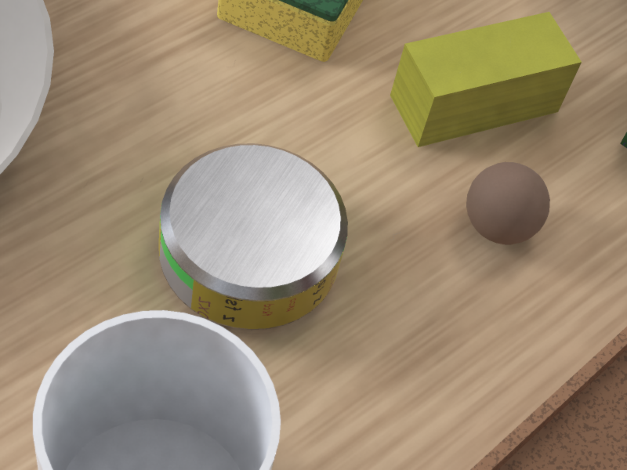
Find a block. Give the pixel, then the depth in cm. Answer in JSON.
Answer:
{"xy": [483, 77], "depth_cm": 60.4}

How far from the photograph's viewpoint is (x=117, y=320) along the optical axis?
1.461 ft

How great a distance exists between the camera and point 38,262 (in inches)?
22.10

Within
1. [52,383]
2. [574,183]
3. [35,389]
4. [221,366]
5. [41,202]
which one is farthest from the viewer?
[574,183]

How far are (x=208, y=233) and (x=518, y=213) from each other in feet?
0.48

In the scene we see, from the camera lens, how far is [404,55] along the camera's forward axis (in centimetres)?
61.3

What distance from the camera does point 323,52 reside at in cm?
64.1

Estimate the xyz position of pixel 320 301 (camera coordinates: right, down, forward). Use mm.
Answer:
(3, 31, 562)

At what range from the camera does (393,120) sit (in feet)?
2.08

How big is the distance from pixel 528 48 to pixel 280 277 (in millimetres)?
188

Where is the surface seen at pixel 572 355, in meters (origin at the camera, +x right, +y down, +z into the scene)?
(0.121, 0.056, 0.572)

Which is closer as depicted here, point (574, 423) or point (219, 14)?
point (574, 423)

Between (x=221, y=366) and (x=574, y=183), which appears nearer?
(x=221, y=366)

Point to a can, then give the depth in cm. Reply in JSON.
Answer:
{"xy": [251, 236], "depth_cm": 54.2}

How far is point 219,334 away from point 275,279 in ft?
0.28

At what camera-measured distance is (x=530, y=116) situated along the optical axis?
645 millimetres

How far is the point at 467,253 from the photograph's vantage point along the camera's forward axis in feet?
1.95

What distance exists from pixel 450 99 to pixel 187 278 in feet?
0.53

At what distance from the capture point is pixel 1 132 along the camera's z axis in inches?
23.08
